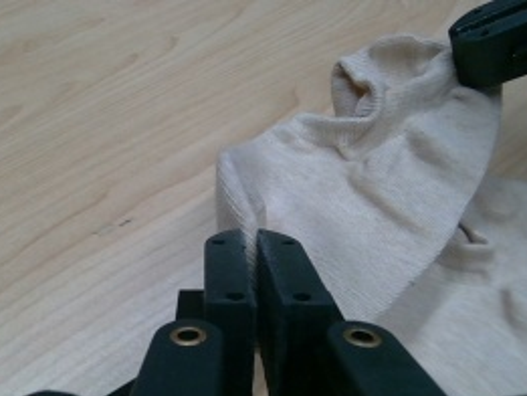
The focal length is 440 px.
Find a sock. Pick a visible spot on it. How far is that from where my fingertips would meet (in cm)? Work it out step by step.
Where the fingertips would meet: pixel (243, 271), depth ≈ 11.4 cm
Sock: pixel (358, 178), depth ≈ 16.8 cm
Ahead = object depth − fingertip depth = 16.8 − 11.4 = 5.4 cm
Right of the fingertips ≈ 4.9 cm
Down from the fingertips ≈ -3.2 cm
Straight-line distance = √(ahead² + right² + down²) = √(5.4² + 4.9² + (-3.2)²) = 8.0 cm
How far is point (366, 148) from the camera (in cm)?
17.6
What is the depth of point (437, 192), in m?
0.161
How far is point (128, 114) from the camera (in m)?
0.252
